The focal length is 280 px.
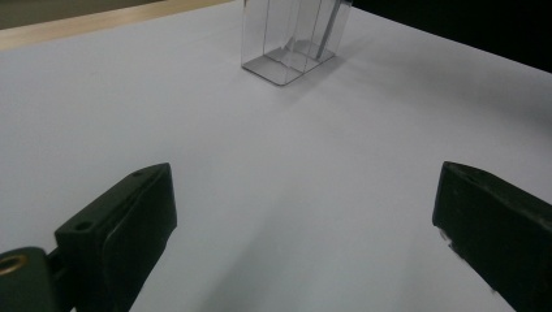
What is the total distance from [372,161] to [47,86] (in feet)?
0.930

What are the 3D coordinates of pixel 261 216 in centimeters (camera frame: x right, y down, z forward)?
(-1.0, 3.8, 18.0)

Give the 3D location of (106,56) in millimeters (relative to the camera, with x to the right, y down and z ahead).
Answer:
(-174, -102, 288)

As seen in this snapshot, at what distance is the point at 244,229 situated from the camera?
0.171 m

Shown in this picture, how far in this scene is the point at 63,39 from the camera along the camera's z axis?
29.9 centimetres

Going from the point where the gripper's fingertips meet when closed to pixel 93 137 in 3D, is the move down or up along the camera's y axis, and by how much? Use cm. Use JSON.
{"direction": "up", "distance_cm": 2.1}

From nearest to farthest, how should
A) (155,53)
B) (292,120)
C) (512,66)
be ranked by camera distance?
(292,120)
(155,53)
(512,66)

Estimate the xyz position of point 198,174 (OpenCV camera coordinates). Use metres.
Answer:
(-0.054, 0.013, 0.197)

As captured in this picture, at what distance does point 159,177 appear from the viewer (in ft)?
0.266

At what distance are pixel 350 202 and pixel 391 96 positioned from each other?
17.0 cm

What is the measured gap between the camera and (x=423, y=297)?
0.158m

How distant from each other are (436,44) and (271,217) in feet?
1.437

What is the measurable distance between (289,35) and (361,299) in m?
0.218

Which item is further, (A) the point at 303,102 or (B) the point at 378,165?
(A) the point at 303,102

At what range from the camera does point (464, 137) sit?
0.278m

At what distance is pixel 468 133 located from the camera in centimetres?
28.4

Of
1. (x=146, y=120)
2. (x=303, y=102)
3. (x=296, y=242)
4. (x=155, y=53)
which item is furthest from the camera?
(x=155, y=53)

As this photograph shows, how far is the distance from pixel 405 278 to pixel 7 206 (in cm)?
23.3

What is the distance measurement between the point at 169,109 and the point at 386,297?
210 mm

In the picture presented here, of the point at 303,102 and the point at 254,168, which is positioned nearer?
the point at 254,168

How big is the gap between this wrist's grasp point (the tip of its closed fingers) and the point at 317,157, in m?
0.115

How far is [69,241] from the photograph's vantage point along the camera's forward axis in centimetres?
5.8

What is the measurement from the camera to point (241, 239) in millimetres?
166

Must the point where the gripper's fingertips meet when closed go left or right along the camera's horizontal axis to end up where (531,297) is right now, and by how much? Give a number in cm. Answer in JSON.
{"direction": "right", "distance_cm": 4.4}

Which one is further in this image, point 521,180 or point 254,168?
point 521,180

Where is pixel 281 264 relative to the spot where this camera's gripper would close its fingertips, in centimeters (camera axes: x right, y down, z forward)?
(-0.6, 5.4, 4.6)

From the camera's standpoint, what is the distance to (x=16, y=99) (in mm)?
223
